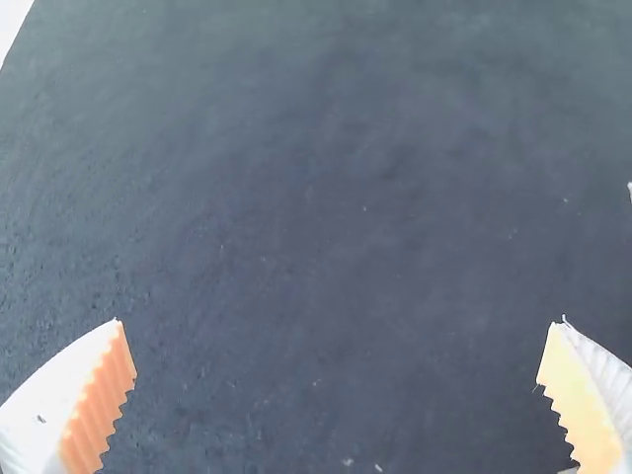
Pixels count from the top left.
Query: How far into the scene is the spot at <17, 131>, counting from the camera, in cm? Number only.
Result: 36.0
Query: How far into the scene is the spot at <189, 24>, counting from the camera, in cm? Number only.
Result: 43.7
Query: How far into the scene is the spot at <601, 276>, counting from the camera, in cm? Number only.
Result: 35.1
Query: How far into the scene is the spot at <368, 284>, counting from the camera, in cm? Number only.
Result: 32.8
